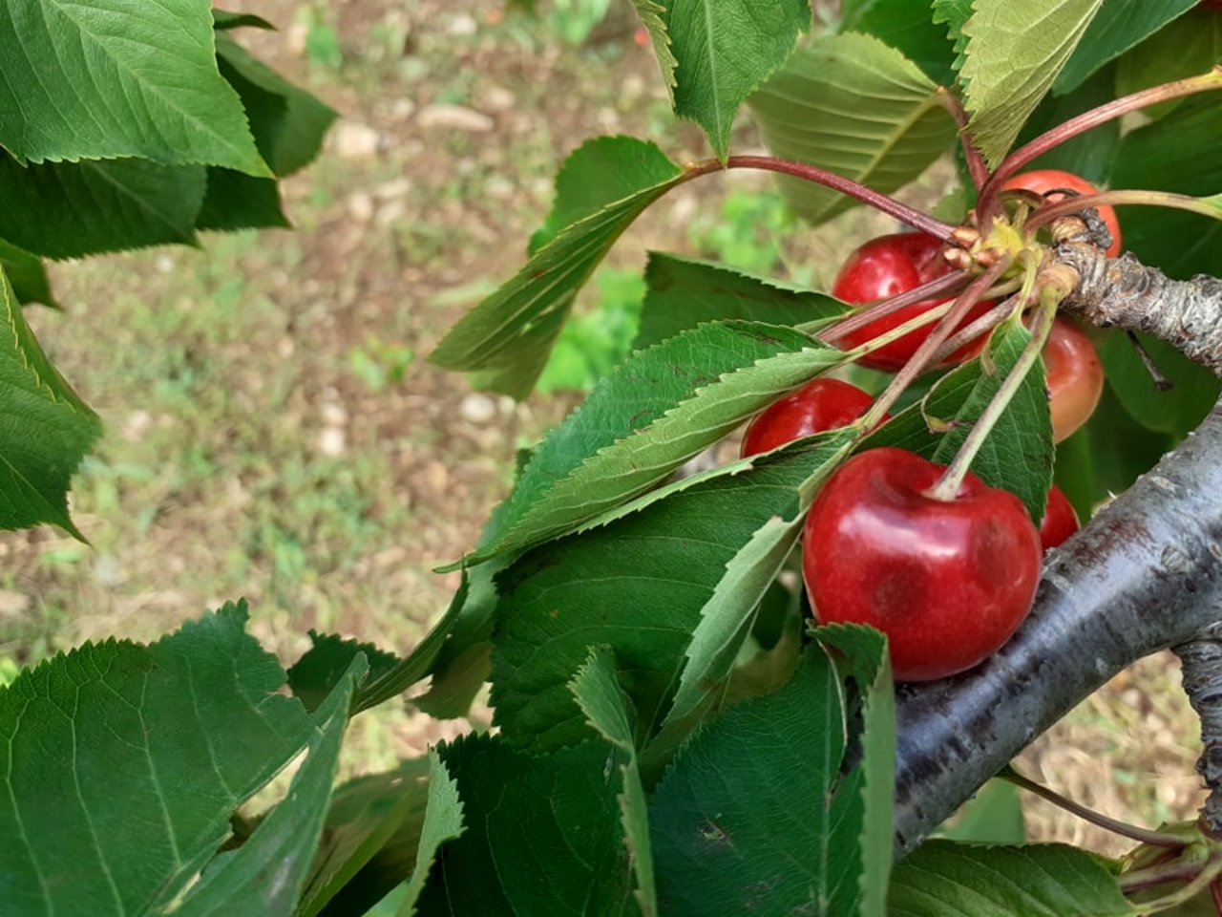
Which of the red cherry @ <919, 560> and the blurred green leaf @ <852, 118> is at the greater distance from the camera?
My answer is the blurred green leaf.

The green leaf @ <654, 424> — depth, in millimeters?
I'd say 191 millimeters.

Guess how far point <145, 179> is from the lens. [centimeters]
Approximately 23.9 centimeters.

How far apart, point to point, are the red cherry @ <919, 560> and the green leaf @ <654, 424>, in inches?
Best guess: 1.3 inches.

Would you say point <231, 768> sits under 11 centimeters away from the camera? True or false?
False.

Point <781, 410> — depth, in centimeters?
Point <781, 410> sits about 20.8 centimeters away.

